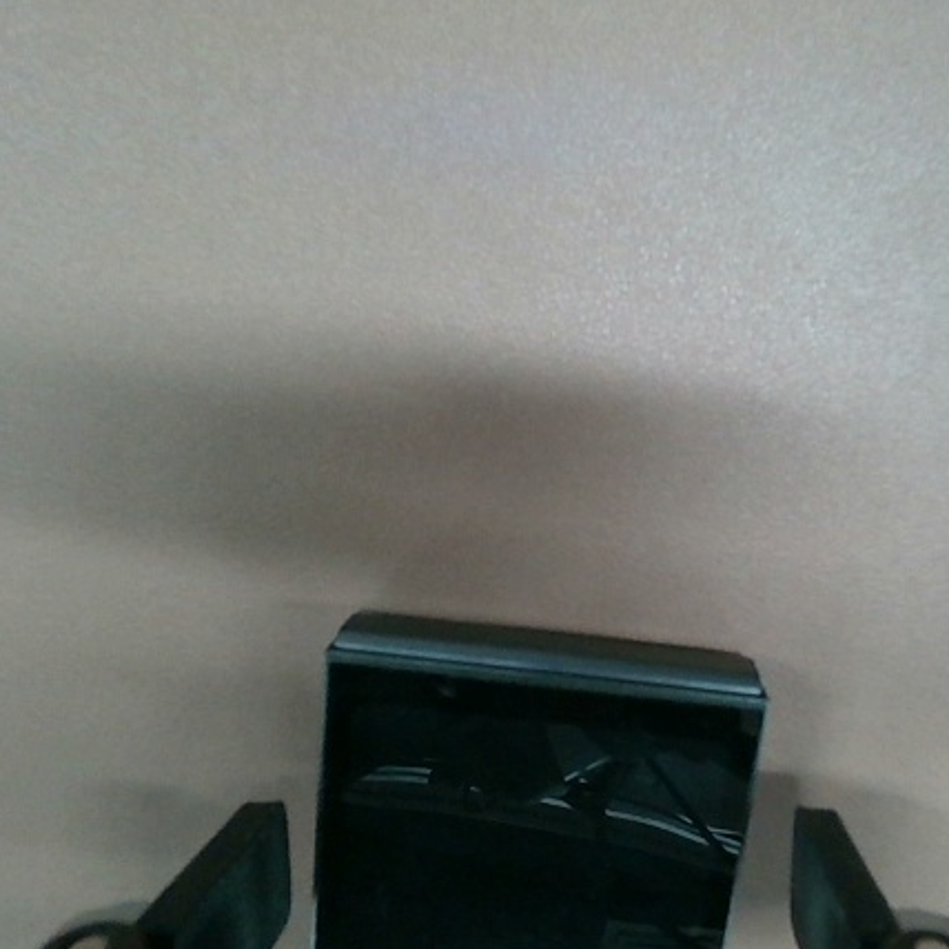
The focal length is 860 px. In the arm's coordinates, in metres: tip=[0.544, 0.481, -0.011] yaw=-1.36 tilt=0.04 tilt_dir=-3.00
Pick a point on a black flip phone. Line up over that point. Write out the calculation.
Black flip phone: pixel (533, 865)
Going straight down, the gripper lands at: (547, 825)
Offset right in the picture ≈ -0.001 m
Offset up in the picture ≈ 0.005 m, ignoring height (the point only appears below the landing spot because of the viewpoint)
Picture right, in the arm's axes = (cos(yaw), sin(yaw)) = (cos(-1.36), sin(-1.36)) = (0.209, -0.978)
Picture up, in the arm's axes = (-sin(yaw), cos(yaw)) = (0.978, 0.209)
Move = offset right * picture right + offset up * picture up = -0.001 * (0.209, -0.978) + 0.005 * (0.978, 0.209) = (0.005, 0.002) m
New position = tip + move = (0.544, 0.481) + (0.005, 0.002) = (0.549, 0.483) m
Distance to move = sqrt(0.005^2 + 0.002^2) = 0.005 m
Lined up before moving (within 0.02 m)? 0.005 < 0.02, so yes
